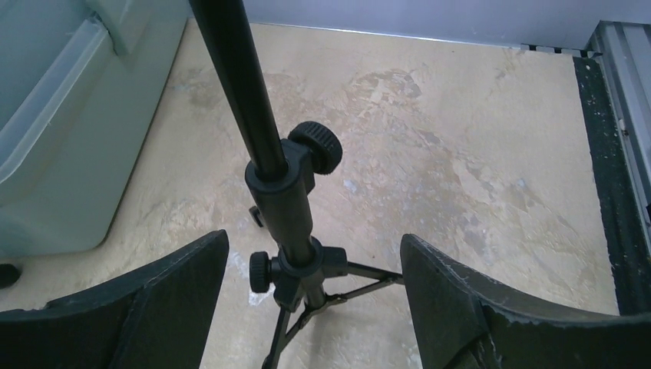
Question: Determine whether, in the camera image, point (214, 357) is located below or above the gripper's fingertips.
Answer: below

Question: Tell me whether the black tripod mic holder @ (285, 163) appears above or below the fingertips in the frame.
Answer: above

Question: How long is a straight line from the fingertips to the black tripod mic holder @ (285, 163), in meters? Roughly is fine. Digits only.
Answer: 0.05

